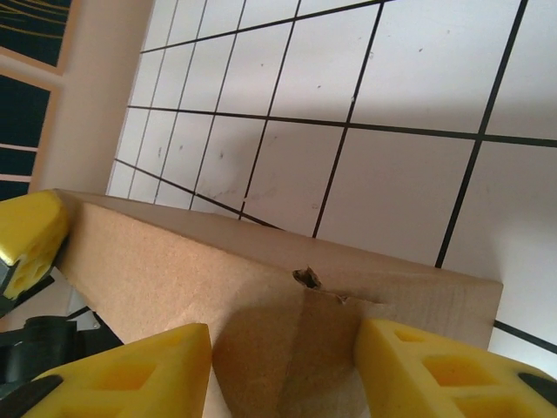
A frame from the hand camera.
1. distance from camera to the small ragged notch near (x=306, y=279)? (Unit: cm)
8.2 centimeters.
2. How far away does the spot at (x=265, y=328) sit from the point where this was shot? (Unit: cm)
8.2 centimeters.
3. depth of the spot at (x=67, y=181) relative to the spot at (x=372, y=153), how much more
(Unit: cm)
38.7 centimeters.
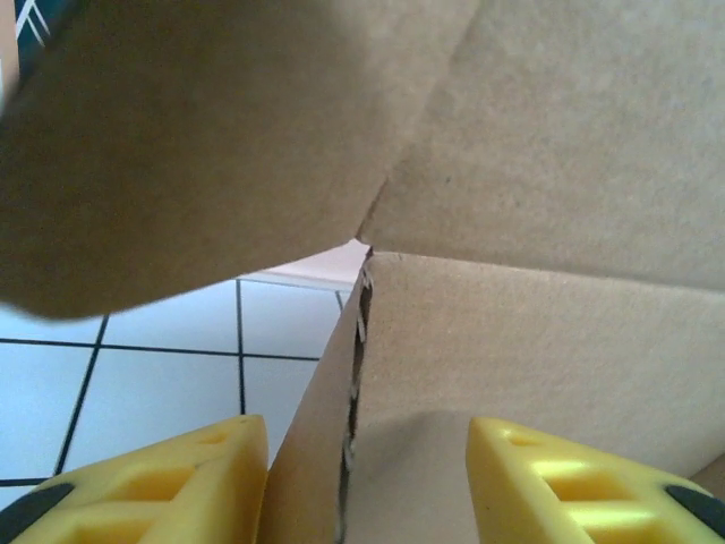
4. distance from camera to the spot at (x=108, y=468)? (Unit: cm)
6.9 centimeters.
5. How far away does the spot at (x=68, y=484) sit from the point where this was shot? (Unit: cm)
6.5 centimeters.
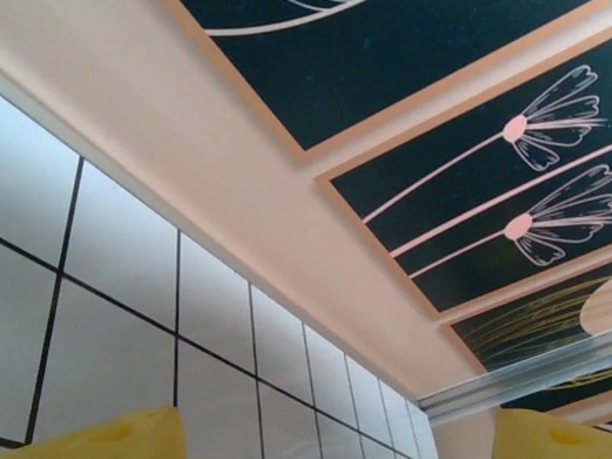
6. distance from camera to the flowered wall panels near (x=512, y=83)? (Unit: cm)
43.5 centimeters.
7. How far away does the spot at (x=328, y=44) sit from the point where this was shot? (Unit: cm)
38.8 centimeters.
